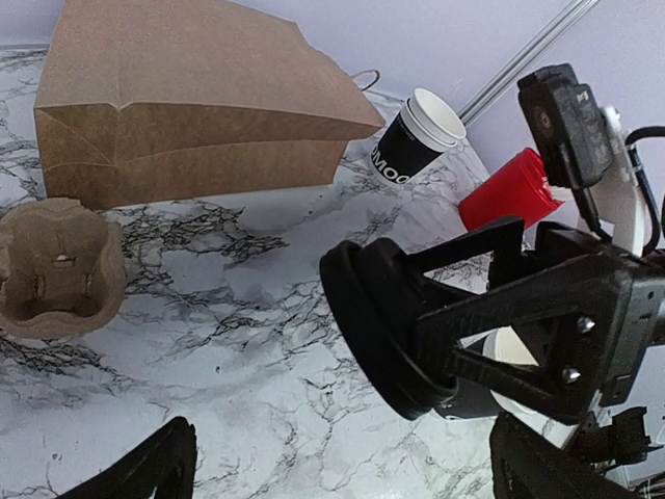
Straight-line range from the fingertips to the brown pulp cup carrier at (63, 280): 248 mm.
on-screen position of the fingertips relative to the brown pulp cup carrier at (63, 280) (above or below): Below.
